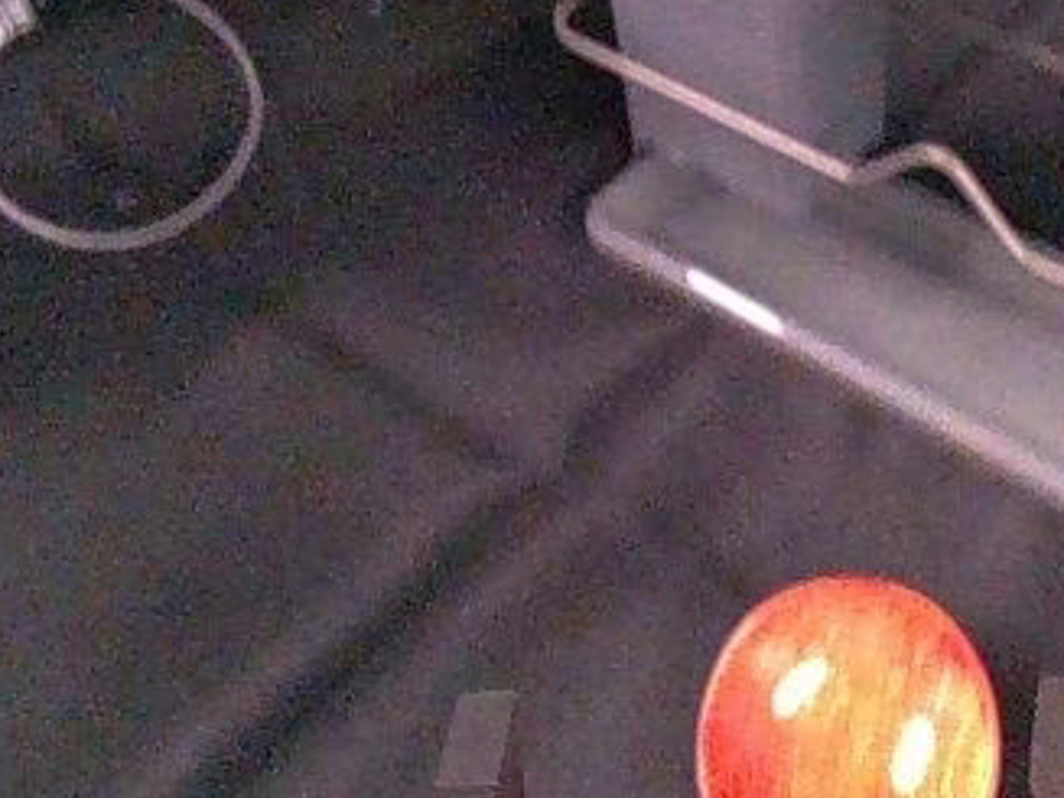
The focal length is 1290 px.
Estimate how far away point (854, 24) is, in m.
0.31
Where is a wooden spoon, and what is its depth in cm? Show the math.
Position in the image: (847, 714)
Edge pixels: (701, 781), (997, 781)
Size in pixels = 997 - 701 = 296 px
Real size ~ 5.9 cm
Distance = focal length * real size / size in pixels = 1290 * 5.9 / 296 = 25.7 cm
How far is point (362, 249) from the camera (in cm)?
39.4
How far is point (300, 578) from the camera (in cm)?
32.3
